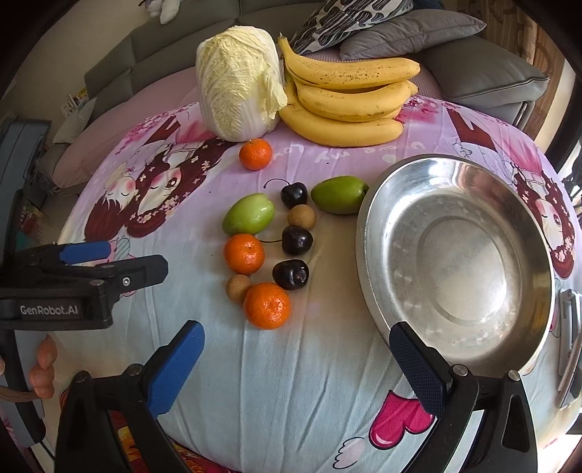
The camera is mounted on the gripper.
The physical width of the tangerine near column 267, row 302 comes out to four centimetres.
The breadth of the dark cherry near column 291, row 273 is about three centimetres.
